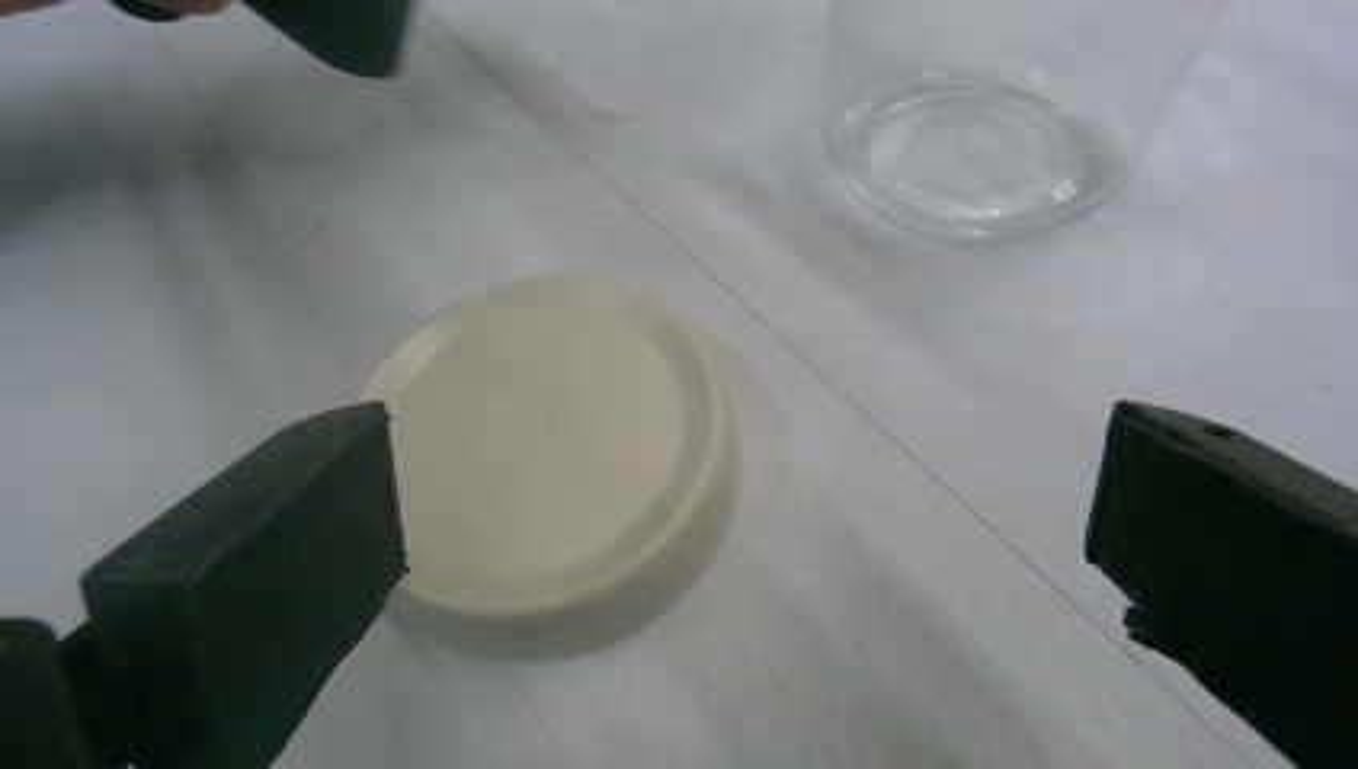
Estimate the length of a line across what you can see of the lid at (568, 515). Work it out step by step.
Actual size ≈ 8.1 cm
Edge pixels: (528, 284), (591, 644)
Size in pixels = √((591 − 528)² + (644 − 284)²) = 365 px
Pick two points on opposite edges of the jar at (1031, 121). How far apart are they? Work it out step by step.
Actual size ≈ 9.7 cm
Edge pixels: (824, 121), (1157, 121)
Size in pixels = 1157 − 824 = 333 px
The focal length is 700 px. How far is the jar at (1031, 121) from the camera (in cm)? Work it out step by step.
Distance from the camera = focal length × actual size ÷ size in pixels = 700 × 9.7 ÷ 333 = 20.4 cm
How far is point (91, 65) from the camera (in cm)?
27.8
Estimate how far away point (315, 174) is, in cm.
22.8
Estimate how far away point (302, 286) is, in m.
0.20
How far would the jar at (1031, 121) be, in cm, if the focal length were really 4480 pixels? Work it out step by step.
Distance from the camera = focal length × actual size ÷ size in pixels = 4480 × 9.7 ÷ 333 = 130.5 cm
